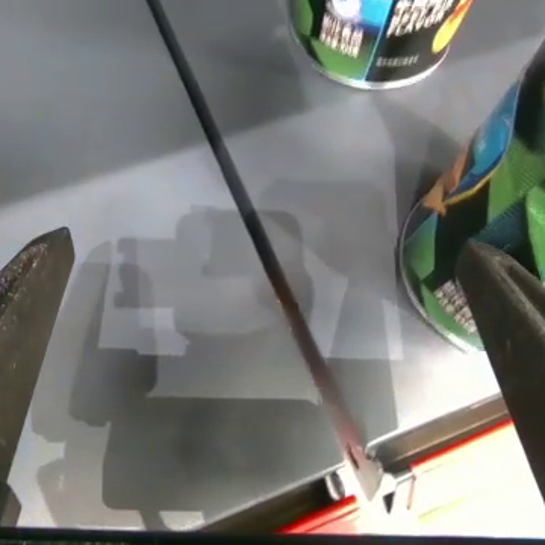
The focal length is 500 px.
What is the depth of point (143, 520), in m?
0.141
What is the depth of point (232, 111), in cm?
19.5
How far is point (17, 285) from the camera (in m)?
0.102
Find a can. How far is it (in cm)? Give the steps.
Position in the image: (374, 43)
Endpoints: (300, 44), (448, 44)
Size in pixels = 448 - 300 = 148 px
Real size ~ 5.7 cm
Depth = focal length * real size / size in pixels = 500 * 5.7 / 148 = 19.3 cm
